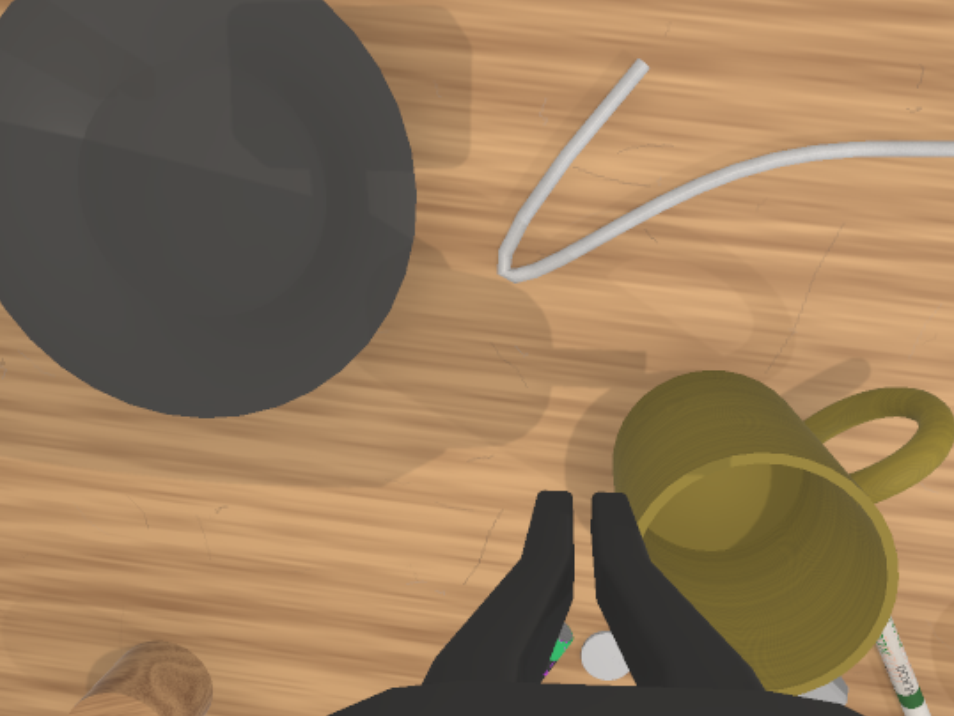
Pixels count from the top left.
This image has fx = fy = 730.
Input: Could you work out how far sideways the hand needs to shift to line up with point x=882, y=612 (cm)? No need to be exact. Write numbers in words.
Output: Eight centimetres to the right.
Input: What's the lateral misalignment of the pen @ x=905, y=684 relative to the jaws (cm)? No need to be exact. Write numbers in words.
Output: Thirteen centimetres to the right.
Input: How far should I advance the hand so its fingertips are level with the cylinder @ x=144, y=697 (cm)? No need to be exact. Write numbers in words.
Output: Ten centimetres.
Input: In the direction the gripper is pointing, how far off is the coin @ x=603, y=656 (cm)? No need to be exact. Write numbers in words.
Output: Twelve centimetres.
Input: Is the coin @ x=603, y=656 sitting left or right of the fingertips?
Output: Right.
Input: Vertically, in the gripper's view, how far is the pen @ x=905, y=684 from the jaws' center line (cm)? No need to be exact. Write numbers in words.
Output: Twelve centimetres down.
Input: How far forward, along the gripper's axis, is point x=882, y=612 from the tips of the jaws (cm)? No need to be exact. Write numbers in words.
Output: Four centimetres.
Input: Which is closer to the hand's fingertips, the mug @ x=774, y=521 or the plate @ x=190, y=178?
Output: The mug.
